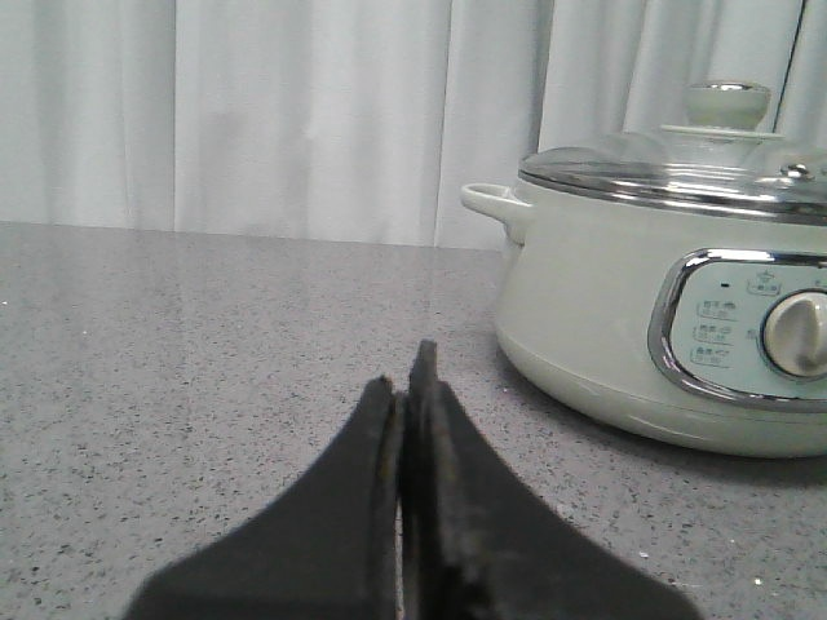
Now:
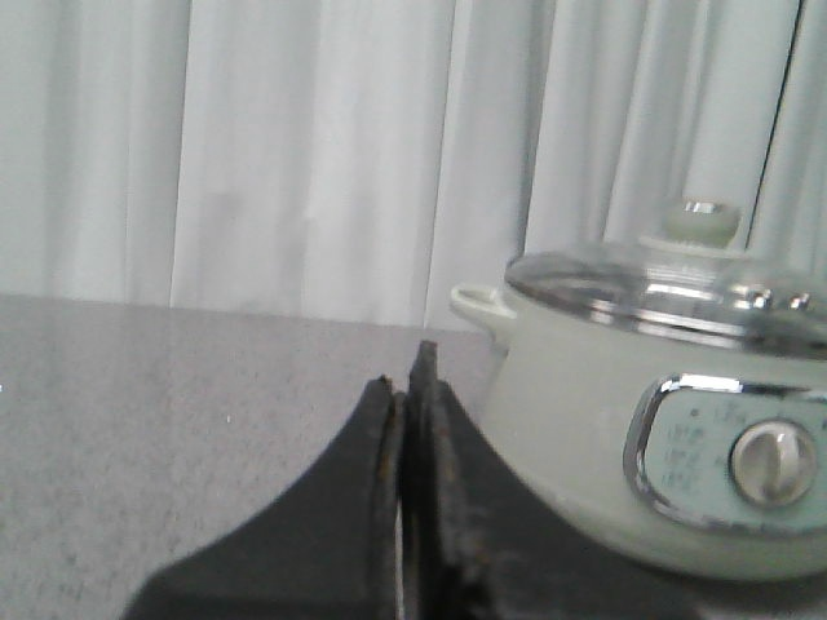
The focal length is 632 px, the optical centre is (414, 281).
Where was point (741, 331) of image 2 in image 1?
[774, 201]
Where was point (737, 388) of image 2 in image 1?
[771, 258]
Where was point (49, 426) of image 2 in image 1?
[61, 336]
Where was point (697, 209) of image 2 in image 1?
[723, 89]
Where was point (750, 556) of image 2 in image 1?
[778, 431]
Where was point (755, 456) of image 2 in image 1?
[790, 326]
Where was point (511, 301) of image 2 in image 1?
[525, 194]
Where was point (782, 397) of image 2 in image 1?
[819, 266]
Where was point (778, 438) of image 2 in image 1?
[816, 307]
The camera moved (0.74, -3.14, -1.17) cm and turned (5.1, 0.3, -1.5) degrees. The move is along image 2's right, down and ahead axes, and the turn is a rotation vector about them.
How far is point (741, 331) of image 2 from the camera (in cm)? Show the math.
Match in image 1: (774, 201)
Lens distortion: small
With the camera's turn undone = (774, 201) rotated by (-5.1, -0.3, 1.5) degrees = (769, 267)
Parallax in y = 267 − 331 = -64 px
Pixels from centre = 267 − 281 = -14 px
Depth = (focal length × move down − pixels from centre × move ahead) / parallax = (632 × (-3.14) − (-14) × (-1.17)) / (-64) = (-1984.48 − 16.38) / (-64) = -2000.86 / (-64) = 31.3 cm
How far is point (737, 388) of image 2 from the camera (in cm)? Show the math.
Match in image 1: (771, 258)
Lens distortion: small
With the camera's turn undone = (771, 258) rotated by (-5.1, -0.3, 1.5) degrees = (767, 324)
Parallax in y = 324 − 388 = -64 px
Pixels from centre = 324 − 281 = 43 px
Depth = (focal length × move down − pixels from centre × move ahead) / parallax = (632 × (-3.14) − 43 × (-1.17)) / (-64) = (-1984.48 − (-50.31)) / (-64) = -1934.17 / (-64) = 30.2 cm
